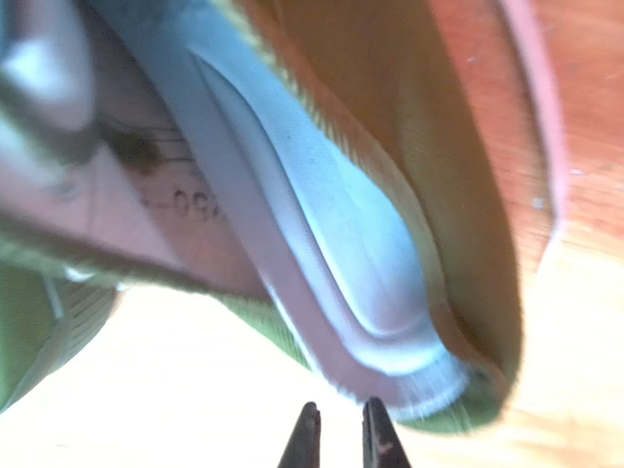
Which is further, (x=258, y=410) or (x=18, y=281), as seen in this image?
(x=258, y=410)

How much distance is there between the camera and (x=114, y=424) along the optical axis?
0.735ft

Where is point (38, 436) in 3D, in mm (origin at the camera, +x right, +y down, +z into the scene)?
(-169, 117, 242)

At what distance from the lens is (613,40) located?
0.106m

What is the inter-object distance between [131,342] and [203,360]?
4.0 cm

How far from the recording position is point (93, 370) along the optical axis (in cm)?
21.1

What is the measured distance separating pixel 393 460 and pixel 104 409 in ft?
0.679

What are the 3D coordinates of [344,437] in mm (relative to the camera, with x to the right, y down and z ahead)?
(18, 101, 192)

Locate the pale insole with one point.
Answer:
[331,217]

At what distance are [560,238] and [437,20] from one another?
9.2cm

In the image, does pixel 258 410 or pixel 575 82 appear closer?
pixel 575 82

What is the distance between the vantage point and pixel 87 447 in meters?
0.237

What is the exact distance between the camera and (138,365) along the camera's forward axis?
203 millimetres

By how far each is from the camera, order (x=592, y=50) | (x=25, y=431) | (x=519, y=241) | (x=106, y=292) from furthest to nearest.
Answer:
(x=25, y=431) → (x=106, y=292) → (x=519, y=241) → (x=592, y=50)

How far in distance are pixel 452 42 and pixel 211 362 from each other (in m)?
0.177

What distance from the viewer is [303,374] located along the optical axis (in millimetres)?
183

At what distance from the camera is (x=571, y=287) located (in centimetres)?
13.8

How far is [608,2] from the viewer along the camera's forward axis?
10.3 cm
